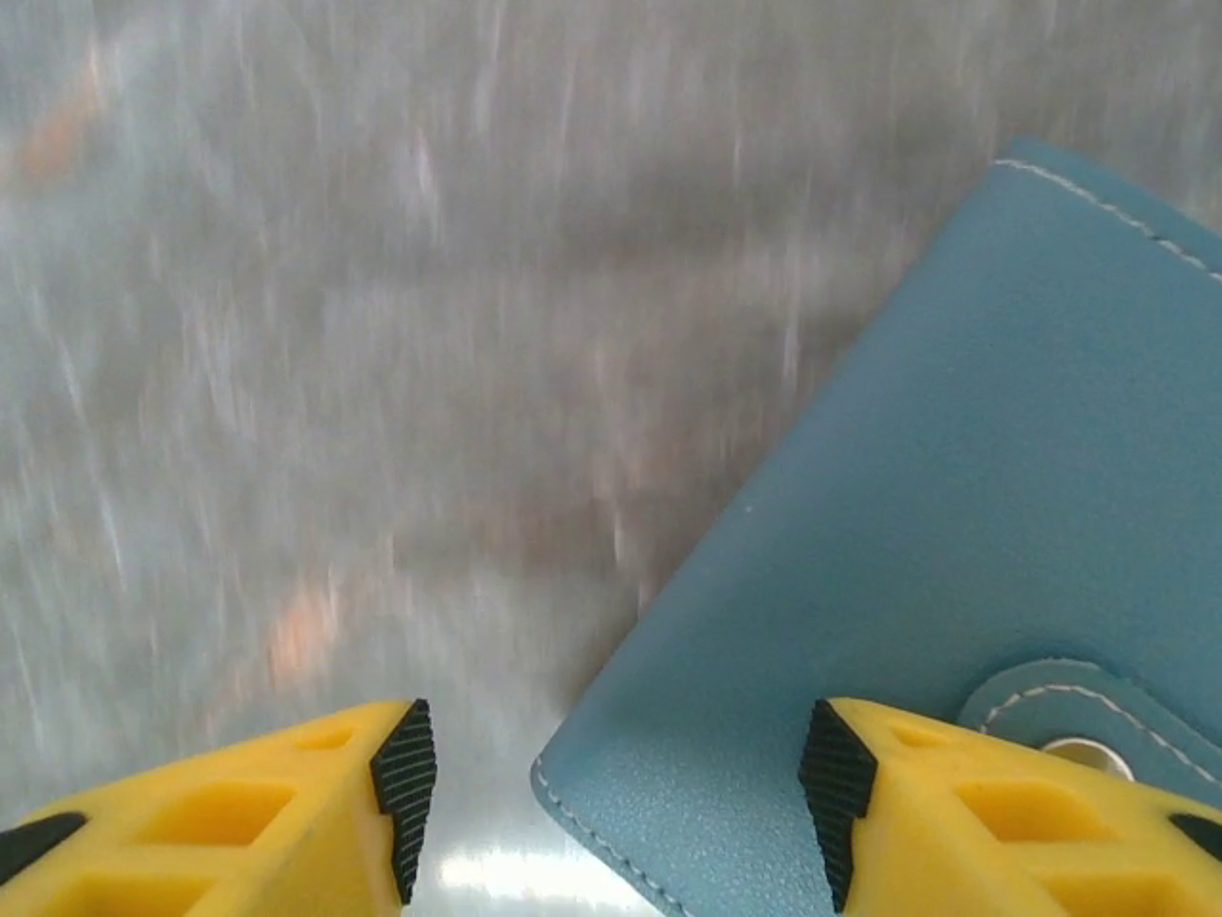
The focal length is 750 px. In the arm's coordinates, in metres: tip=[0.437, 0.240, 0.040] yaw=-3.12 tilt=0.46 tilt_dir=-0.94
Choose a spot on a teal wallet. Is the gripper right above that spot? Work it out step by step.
Teal wallet: pixel (978, 539)
Spot straight below the gripper: (636, 710)
Offset right in the image: about 0.042 m
Offset up in the image: about 0.025 m
Image right, in the arm's axes = (cos(yaw), sin(yaw)) = (cos(-3.12), sin(-3.12)) = (-1.000, -0.022)
Image up, in the arm's axes = (-sin(yaw), cos(yaw)) = (0.022, -1.000)
Move = offset right * image right + offset up * image up = 0.042 * (-1.000, -0.022) + 0.025 * (0.022, -1.000) = (-0.041, -0.026) m
Target = tip + move = (0.437, 0.240) + (-0.041, -0.026) = (0.396, 0.214) m
Length of the move = sqrt((-0.041)^2 + (-0.026)^2) = 0.049 m
Lined up (within 0.02 m)? 0.049 >= 0.02, so no
